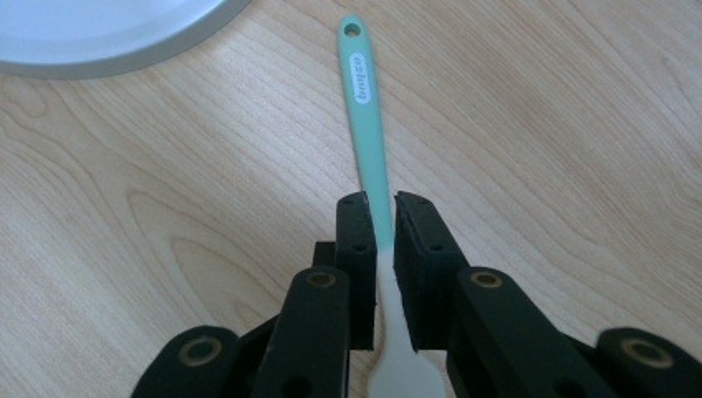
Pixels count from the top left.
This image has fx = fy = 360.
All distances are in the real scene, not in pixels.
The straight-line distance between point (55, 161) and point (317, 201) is 11.6 cm.
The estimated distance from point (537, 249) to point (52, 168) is 21.7 cm.
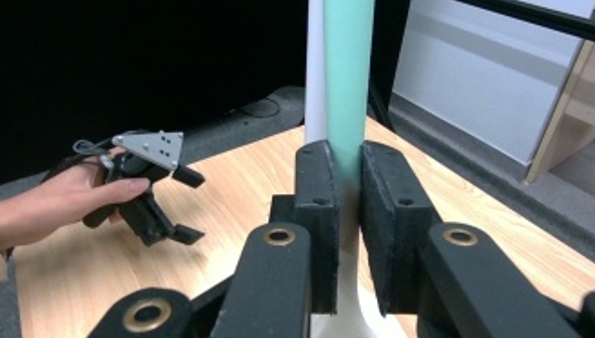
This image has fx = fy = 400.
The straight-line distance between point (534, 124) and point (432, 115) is 46.6 cm.
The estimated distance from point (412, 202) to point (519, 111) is 163.1 cm.
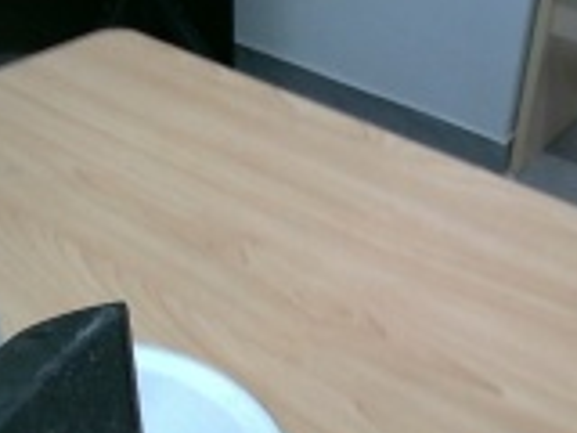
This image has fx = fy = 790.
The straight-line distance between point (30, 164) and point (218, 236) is 15.2 cm.
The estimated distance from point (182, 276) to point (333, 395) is 12.6 cm.
